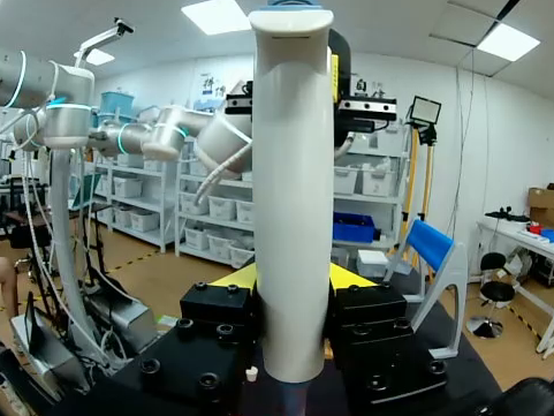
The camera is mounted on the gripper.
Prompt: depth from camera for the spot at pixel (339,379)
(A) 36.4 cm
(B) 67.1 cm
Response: A

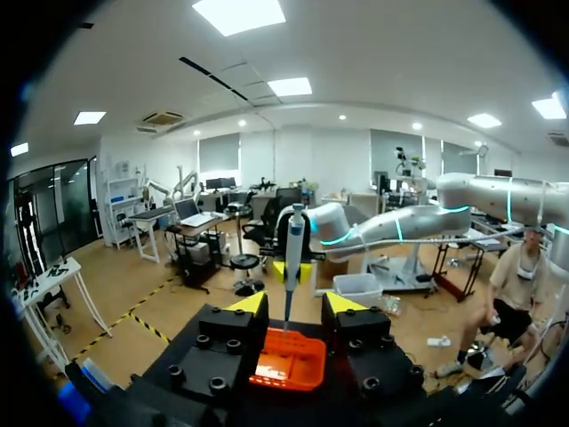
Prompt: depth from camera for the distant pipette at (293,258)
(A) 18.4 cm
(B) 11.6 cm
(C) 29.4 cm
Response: C

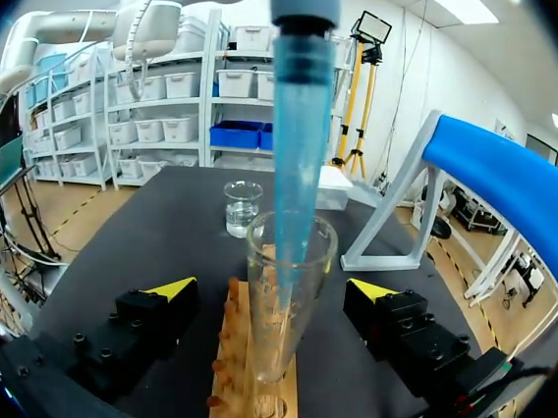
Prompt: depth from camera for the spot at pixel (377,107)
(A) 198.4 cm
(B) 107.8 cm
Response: A

